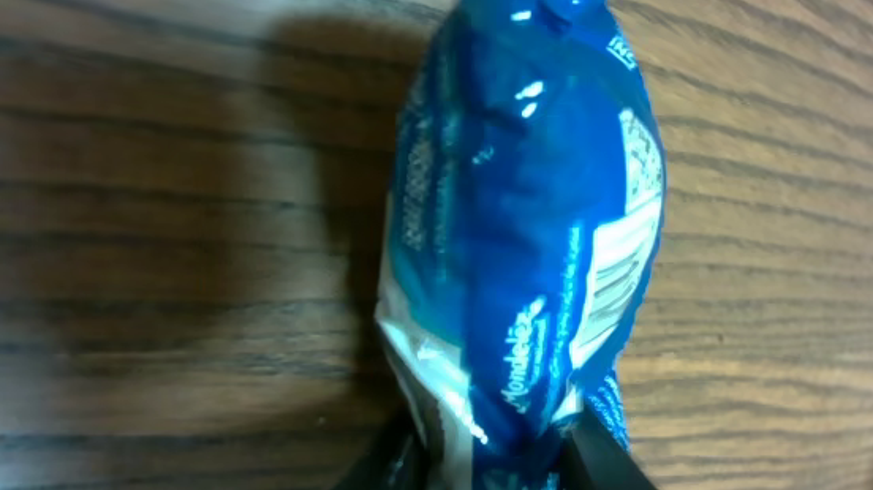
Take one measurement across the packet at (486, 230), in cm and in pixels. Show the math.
True size ≈ 3.6 cm
Edge pixels: (388, 219), (657, 249)
Apparent size = √((657 − 388)² + (249 − 219)²) = 271 px
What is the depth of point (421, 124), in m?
0.063
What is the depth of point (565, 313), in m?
0.063
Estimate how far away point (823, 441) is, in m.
0.189
